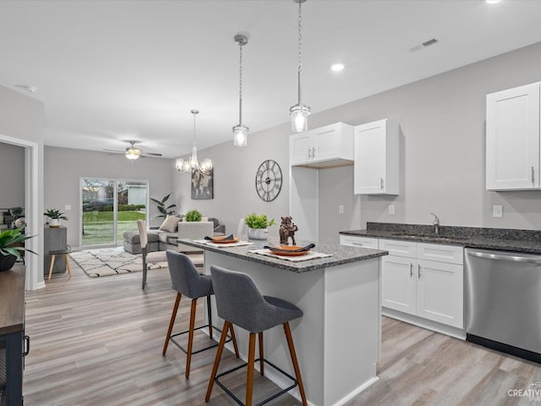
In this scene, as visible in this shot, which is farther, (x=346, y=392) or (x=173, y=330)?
(x=173, y=330)

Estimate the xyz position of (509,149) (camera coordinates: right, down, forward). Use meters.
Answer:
(2.15, -0.48, 2.84)

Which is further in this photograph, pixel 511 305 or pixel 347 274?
pixel 511 305

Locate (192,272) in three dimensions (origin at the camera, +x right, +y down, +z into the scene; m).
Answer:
(-0.57, 0.51, 2.35)

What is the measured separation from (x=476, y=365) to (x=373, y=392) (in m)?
0.97

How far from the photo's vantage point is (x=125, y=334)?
311 centimetres

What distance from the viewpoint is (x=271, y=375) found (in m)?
2.31

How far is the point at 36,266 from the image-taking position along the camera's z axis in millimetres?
4607

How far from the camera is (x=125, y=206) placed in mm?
9448

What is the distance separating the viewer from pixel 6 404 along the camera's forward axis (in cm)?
117

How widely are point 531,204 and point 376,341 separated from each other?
2.04m

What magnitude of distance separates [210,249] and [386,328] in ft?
6.60

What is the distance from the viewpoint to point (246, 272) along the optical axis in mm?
2578

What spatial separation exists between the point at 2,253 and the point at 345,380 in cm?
234

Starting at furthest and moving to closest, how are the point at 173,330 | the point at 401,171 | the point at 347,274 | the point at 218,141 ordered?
the point at 218,141, the point at 401,171, the point at 173,330, the point at 347,274

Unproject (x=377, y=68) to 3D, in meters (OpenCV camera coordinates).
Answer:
(1.17, -1.46, 3.46)

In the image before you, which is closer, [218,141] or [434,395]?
[434,395]

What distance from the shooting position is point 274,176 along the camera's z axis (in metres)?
5.93

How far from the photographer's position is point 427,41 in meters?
2.89

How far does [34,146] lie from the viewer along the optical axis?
4536mm

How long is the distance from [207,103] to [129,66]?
1356 millimetres

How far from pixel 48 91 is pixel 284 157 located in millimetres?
3559

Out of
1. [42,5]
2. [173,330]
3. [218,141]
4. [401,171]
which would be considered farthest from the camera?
[218,141]
